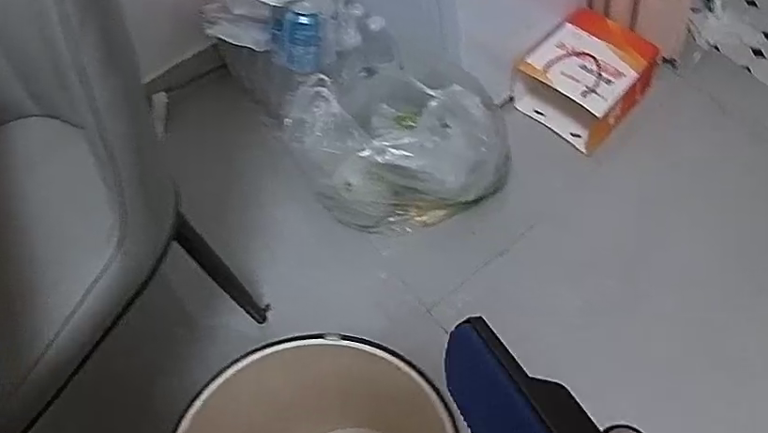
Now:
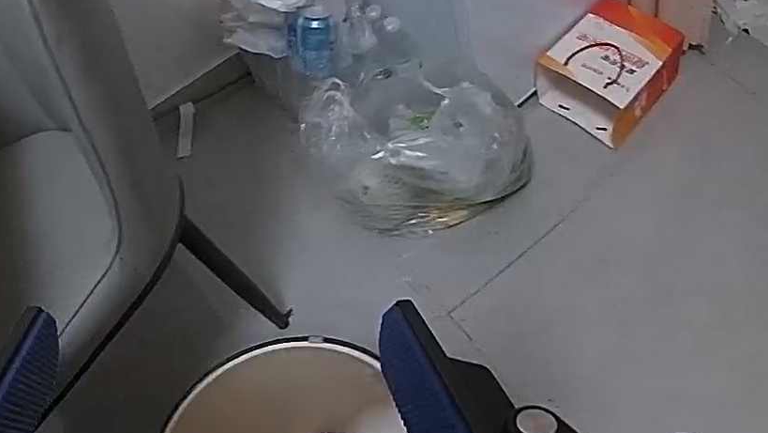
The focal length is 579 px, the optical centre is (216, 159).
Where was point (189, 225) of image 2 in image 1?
[181, 219]
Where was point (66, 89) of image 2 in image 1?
[81, 76]
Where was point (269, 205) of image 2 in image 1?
[245, 198]
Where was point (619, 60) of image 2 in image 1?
[596, 70]
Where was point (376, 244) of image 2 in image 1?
[354, 241]
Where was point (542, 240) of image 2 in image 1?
[519, 241]
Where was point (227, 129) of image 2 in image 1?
[200, 120]
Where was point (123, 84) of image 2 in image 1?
[136, 72]
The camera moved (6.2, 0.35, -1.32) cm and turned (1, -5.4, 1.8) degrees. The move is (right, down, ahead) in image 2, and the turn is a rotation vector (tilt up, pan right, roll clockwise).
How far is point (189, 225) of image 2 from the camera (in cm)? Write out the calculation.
Same point in image 1: (181, 219)
Lens distortion: small
With the camera's turn undone = (181, 219) rotated by (-1, 5.4, -1.8) degrees = (238, 229)
Disparity in x = 238 - 189 = 49 px
Pixels from centre = 238 - 216 = 22 px
Depth = (focal length · move right - pixels from centre · move ahead) / disparity = (579 · 6.2 - 22 · (-1.32)) / 49 = (3589.8 - (-29.04)) / 49 = 3618.84 / 49 = 73.9 cm
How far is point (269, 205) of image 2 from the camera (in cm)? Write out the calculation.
Same point in image 1: (245, 198)
Lens distortion: small
With the camera's turn undone = (245, 198) rotated by (-1, 5.4, -1.8) degrees = (302, 207)
Disparity in x = 302 - 269 = 33 px
Pixels from centre = 302 - 216 = 86 px
Depth = (focal length · move right - pixels from centre · move ahead) / disparity = (579 · 6.2 - 86 · (-1.32)) / 33 = (3589.8 - (-113.52)) / 33 = 3703.32 / 33 = 112.2 cm
